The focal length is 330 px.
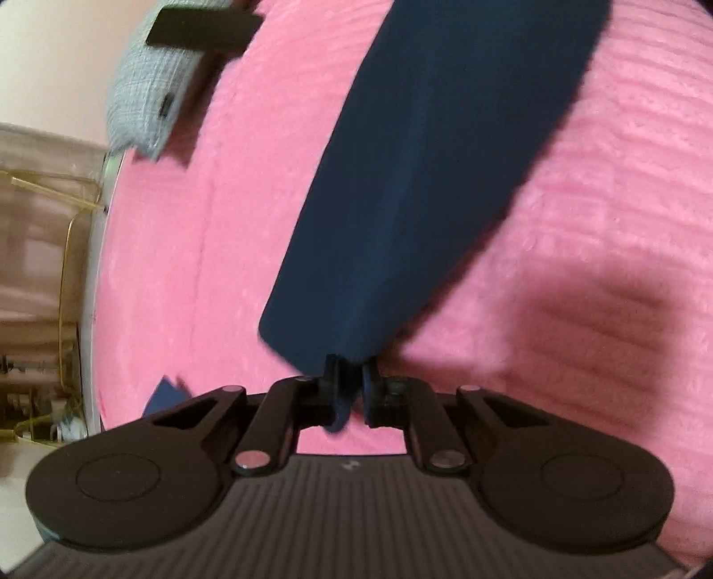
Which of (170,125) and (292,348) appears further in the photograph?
(170,125)

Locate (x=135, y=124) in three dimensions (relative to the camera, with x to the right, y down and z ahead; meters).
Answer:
(-0.303, -0.250, 0.351)

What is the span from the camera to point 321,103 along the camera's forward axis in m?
0.245

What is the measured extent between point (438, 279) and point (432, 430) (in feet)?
0.333

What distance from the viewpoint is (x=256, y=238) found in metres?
0.283

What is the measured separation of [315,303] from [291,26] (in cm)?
34.3

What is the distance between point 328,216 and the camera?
0.683ft

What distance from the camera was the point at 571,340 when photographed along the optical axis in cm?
12.7

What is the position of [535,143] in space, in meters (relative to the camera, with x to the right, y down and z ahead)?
(0.092, -0.079, 0.135)

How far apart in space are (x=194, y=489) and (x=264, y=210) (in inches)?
10.20

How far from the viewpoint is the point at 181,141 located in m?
0.451

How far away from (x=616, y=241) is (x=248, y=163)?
31.4 cm

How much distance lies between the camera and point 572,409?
0.124m

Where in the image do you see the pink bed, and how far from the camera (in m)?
(601, 186), 0.119 m

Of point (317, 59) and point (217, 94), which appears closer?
point (317, 59)

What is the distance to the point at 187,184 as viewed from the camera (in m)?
0.406

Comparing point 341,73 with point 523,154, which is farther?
point 341,73

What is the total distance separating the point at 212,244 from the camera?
336 mm
